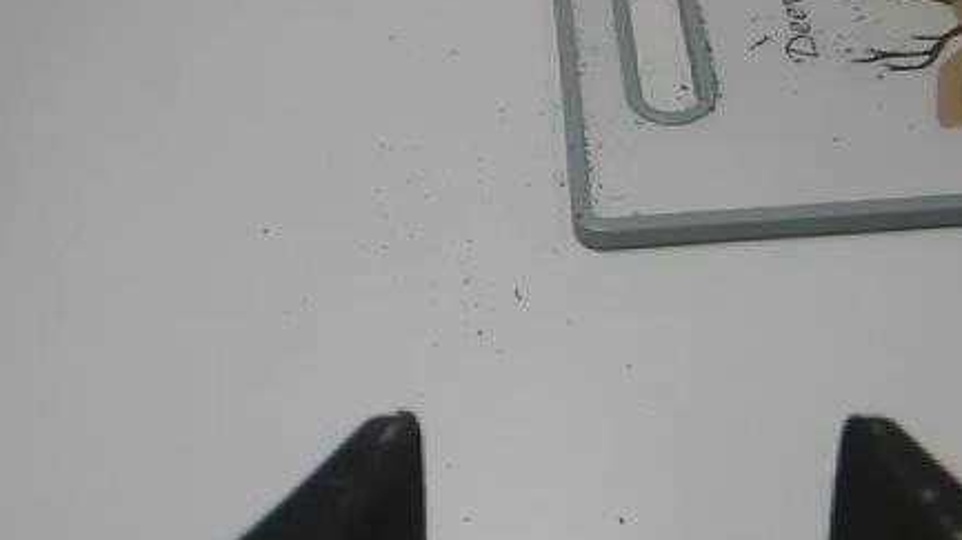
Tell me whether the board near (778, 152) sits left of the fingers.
No.
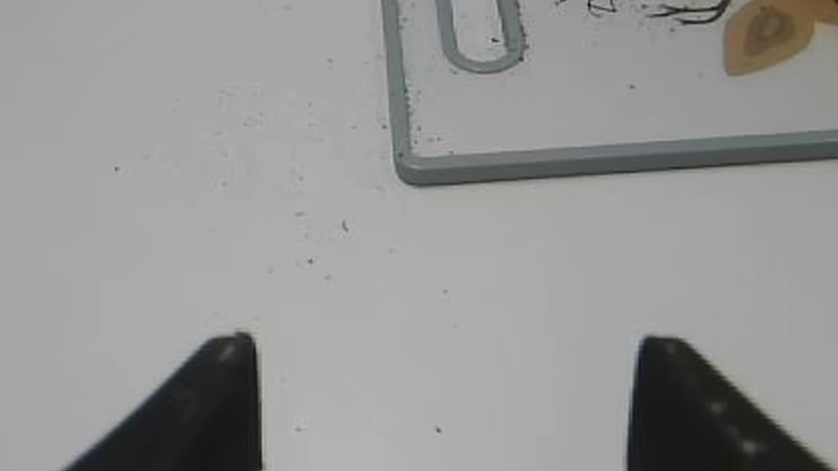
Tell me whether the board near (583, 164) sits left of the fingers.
No.
